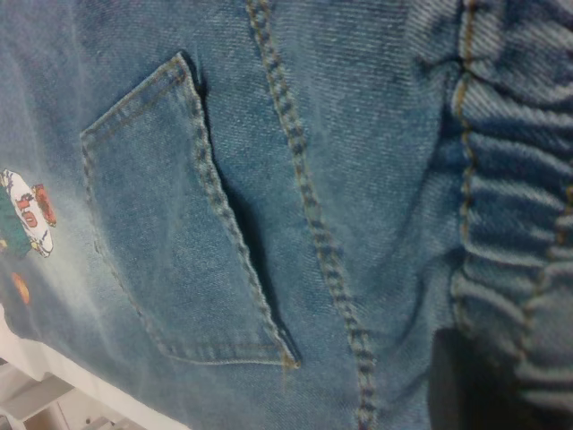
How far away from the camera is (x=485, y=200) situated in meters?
0.13

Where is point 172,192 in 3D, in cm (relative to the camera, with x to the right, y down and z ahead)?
(-4.8, -1.2, 23.8)

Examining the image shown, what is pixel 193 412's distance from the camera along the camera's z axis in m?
0.30

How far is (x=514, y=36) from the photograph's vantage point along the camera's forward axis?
0.11 metres

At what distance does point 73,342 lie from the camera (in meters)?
0.41

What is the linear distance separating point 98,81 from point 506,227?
0.19 m

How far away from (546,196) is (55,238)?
307 millimetres

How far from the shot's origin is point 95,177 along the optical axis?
0.913 ft

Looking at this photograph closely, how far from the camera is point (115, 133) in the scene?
0.823ft

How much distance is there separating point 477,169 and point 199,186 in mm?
122

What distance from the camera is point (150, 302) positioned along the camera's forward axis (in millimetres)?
284

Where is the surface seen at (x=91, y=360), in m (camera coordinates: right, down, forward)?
(-0.137, 0.101, 0.396)

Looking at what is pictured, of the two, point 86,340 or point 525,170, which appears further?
point 86,340

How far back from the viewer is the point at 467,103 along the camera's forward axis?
0.12 m

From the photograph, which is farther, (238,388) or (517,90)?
(238,388)

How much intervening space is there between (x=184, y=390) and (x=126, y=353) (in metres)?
0.06
